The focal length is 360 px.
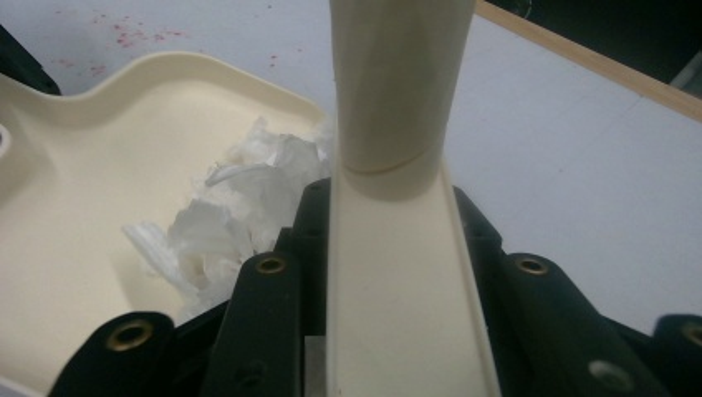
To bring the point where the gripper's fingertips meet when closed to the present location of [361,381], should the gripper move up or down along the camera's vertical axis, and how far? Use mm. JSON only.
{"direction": "down", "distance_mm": 24}

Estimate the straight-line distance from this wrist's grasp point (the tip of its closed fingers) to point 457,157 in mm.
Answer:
126

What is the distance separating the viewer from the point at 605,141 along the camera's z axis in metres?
0.250

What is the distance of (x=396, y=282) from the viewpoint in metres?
0.074

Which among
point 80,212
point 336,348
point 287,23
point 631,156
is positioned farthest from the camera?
point 287,23

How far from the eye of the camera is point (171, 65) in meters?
0.211

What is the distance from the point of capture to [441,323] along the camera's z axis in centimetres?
6.7

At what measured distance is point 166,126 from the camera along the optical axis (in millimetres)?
202

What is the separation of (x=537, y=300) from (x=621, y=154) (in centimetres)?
24.0

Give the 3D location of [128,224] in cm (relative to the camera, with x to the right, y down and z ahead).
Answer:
(-10.4, 1.2, 16.7)

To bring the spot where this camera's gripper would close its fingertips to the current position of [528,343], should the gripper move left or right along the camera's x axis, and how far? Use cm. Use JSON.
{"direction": "right", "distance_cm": 2.0}

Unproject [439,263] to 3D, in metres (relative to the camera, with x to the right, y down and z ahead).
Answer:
(0.019, 0.014, 0.077)

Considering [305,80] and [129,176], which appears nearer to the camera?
[129,176]

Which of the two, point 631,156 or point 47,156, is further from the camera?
point 631,156

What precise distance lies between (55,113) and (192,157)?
0.208 feet

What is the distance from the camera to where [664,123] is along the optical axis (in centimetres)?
27.4

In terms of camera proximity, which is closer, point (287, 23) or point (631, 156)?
point (631, 156)

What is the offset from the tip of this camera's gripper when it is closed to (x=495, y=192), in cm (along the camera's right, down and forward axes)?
(7.4, -1.0, 9.3)

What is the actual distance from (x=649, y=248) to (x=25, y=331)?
0.277 meters

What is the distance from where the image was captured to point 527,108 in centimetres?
26.6

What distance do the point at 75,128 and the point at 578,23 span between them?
5.922 ft

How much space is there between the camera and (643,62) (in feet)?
4.269

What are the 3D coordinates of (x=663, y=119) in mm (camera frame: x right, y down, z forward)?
(242, -61, 276)

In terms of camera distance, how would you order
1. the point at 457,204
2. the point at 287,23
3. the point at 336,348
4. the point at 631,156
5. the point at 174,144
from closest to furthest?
the point at 336,348 → the point at 457,204 → the point at 174,144 → the point at 631,156 → the point at 287,23

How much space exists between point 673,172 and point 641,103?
8.5 cm

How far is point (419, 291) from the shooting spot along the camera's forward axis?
7.2 cm

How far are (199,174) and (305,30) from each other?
0.590ft
